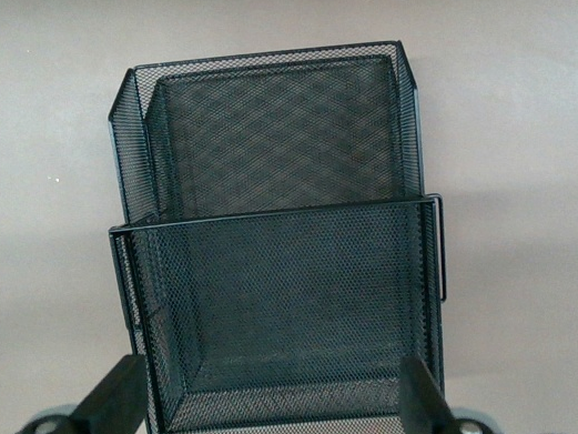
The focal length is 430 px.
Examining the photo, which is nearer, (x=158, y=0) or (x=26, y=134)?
(x=158, y=0)

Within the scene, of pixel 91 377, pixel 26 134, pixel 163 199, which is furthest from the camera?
pixel 91 377

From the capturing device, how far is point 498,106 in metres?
0.443

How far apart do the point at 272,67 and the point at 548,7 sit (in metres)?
0.291

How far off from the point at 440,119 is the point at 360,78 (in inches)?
3.81

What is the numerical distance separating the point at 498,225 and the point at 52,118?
50.1cm

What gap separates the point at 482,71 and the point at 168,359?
1.400 ft

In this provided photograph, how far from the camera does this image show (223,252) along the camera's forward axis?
479 millimetres

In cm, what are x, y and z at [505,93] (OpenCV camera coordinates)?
(22.9, -13.0, 44.1)

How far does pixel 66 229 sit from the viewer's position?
0.490 m

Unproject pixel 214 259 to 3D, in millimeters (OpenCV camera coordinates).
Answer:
(-82, 47, 481)

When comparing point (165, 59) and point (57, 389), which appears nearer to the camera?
point (165, 59)

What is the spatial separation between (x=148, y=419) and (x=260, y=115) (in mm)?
303

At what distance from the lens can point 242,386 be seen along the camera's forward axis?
18.19 inches

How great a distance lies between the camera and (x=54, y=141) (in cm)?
47.5

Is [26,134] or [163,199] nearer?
[163,199]

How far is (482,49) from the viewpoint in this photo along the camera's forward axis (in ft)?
1.426

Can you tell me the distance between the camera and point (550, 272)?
46.9 cm

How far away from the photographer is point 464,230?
1.539ft

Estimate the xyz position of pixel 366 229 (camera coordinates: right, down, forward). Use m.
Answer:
(0.085, 0.013, 0.469)

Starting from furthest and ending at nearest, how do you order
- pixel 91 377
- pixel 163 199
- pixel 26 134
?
pixel 91 377 > pixel 26 134 > pixel 163 199

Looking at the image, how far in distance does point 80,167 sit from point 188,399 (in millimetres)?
273

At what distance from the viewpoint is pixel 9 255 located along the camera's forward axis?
499mm
